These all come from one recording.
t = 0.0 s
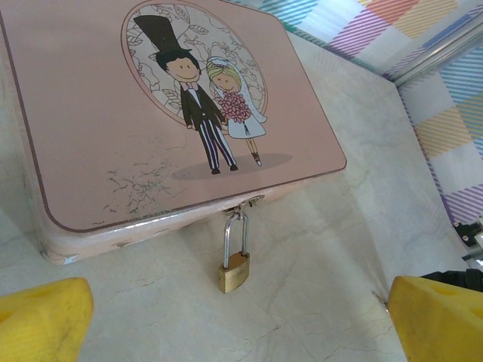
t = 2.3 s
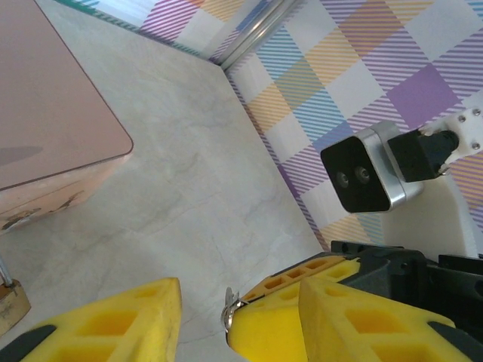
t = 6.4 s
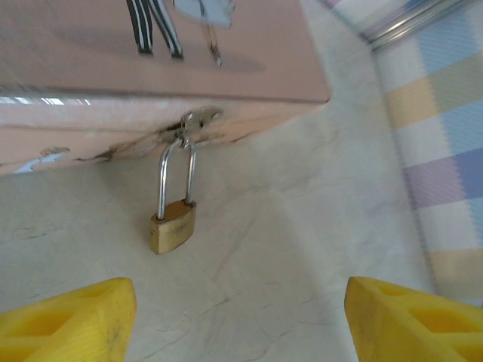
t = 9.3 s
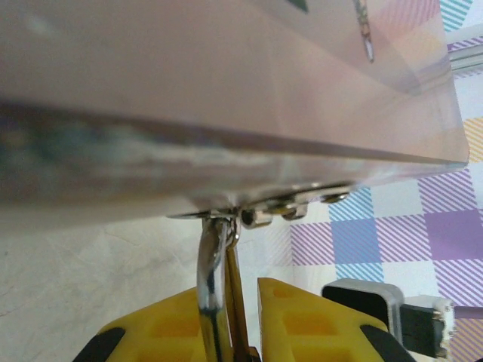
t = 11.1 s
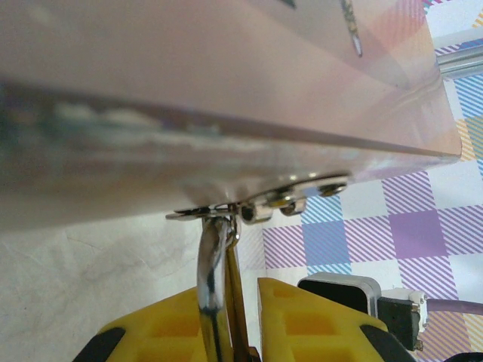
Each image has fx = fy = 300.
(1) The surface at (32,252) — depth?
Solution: ~13.6cm
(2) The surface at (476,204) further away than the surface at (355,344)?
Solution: yep
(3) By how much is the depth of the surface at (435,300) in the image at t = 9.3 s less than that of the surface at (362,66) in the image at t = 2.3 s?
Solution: 42.3cm
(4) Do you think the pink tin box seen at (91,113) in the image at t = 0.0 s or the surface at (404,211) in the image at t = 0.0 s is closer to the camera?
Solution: the pink tin box seen at (91,113) in the image at t = 0.0 s
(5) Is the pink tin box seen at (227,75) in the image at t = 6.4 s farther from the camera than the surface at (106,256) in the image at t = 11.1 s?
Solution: nope
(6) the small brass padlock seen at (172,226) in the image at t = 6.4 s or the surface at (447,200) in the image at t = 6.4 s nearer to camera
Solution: the small brass padlock seen at (172,226) in the image at t = 6.4 s
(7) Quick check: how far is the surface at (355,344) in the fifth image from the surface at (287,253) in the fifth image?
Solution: ~60.2cm
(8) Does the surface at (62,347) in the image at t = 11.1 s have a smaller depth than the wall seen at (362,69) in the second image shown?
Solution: yep
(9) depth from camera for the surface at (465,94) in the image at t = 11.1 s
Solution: ~60.5cm
